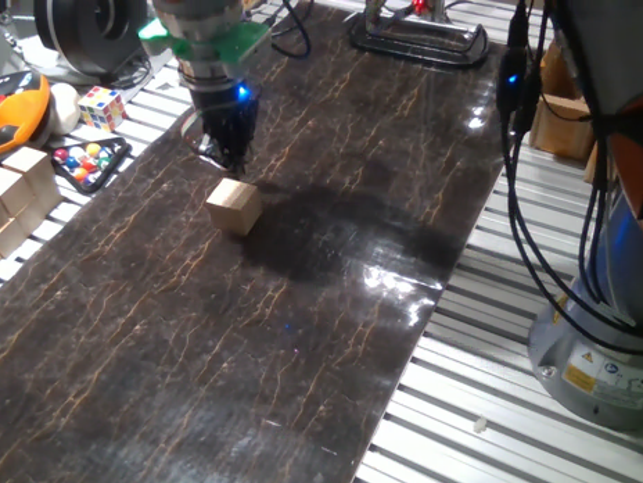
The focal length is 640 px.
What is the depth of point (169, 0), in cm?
69.1
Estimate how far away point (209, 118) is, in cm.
83.2
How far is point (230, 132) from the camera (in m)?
0.863
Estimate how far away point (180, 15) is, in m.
0.706
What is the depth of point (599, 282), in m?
0.684
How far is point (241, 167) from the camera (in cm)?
94.5
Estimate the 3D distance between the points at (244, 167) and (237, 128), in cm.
7.2
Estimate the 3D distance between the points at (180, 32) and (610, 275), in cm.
54.5
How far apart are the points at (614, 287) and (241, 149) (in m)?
0.528
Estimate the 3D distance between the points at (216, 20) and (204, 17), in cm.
1.5
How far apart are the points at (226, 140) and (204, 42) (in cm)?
16.4
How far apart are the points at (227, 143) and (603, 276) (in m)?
0.512
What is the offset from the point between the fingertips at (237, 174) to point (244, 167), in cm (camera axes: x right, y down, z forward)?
1.2, -0.9, -1.1
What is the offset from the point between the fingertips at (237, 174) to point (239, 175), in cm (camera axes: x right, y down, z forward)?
0.5, 0.4, -1.8
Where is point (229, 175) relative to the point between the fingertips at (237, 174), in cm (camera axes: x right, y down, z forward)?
-1.0, 0.4, -1.7
